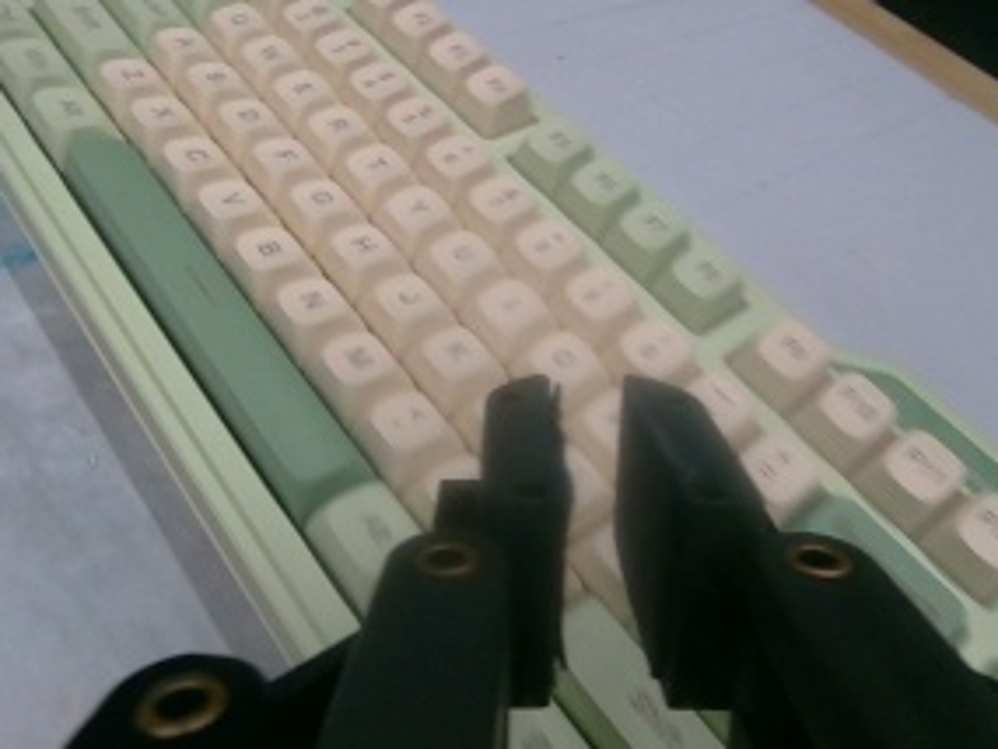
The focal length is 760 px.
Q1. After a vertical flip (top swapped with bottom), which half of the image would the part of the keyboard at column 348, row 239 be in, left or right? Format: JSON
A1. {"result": "left"}

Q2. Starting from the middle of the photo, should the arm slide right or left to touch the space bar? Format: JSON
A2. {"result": "left"}

